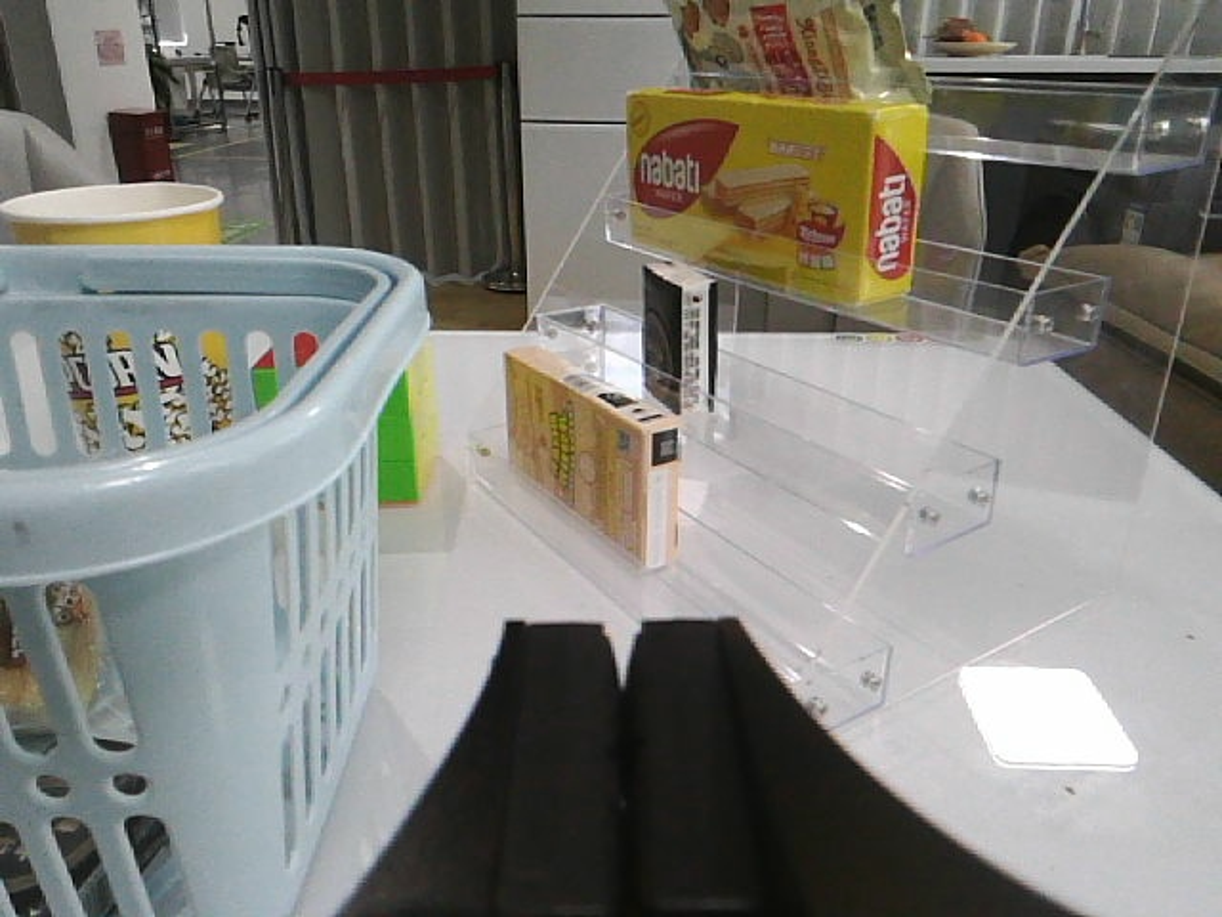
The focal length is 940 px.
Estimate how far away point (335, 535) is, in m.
0.311
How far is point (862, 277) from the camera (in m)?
0.452
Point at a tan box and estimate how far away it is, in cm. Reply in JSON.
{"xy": [600, 447], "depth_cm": 50.7}
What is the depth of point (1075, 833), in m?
0.344
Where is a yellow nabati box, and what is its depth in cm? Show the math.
Position in the image: (791, 191)
Edge pixels: (766, 282), (779, 96)
Size in the image = sqrt((779 - 766)**2 + (282 - 96)**2) = 186 px
Actual size ~ 9.3 cm
Distance = focal length * actual size / size in the image = 940 * 9.3 / 186 = 47.0 cm
